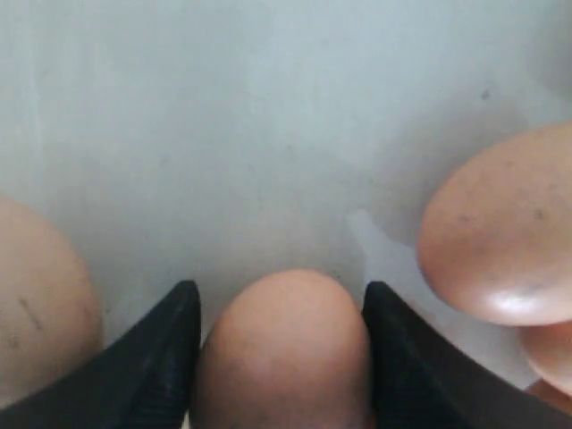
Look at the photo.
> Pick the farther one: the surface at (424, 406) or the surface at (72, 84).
The surface at (72, 84)
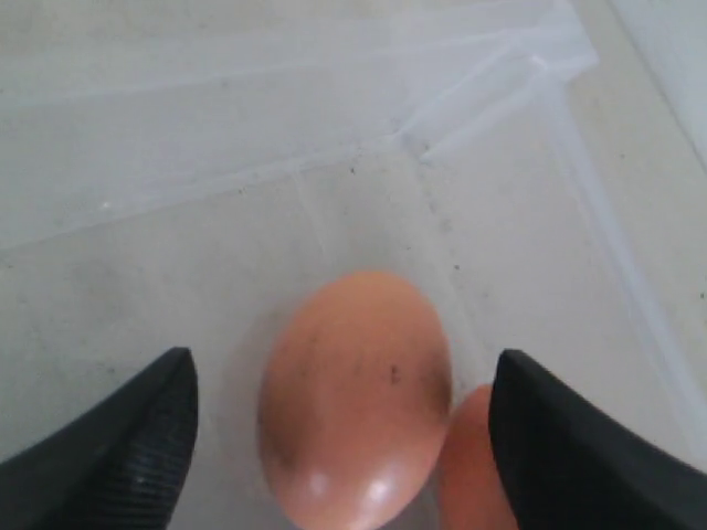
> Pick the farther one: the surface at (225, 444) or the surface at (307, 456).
The surface at (225, 444)
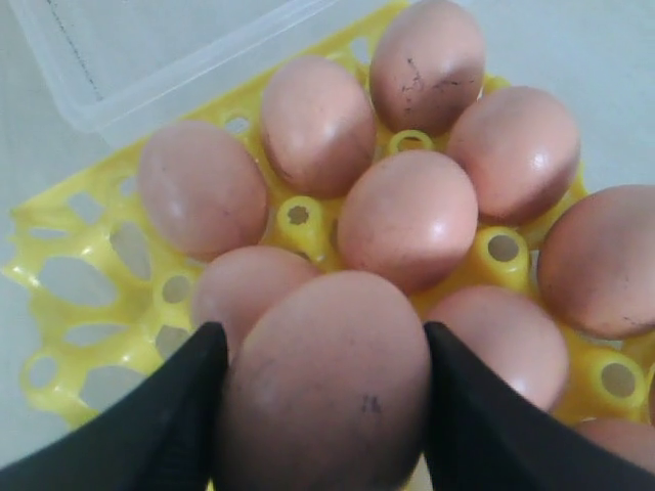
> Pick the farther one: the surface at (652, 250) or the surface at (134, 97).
The surface at (134, 97)
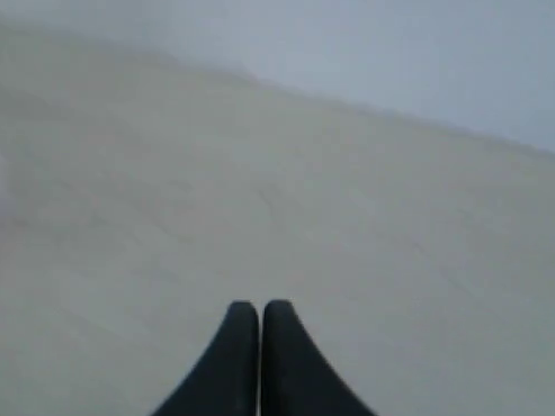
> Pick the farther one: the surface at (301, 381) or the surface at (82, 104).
The surface at (82, 104)
